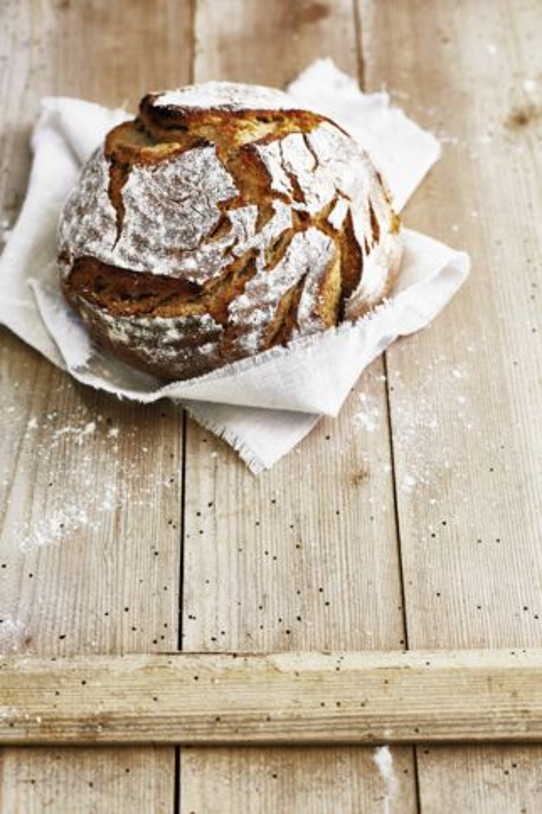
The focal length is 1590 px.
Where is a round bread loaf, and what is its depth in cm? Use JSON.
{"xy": [224, 231], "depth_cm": 103.5}
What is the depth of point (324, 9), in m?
1.335
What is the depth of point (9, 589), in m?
1.032
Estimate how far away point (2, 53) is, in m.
1.304
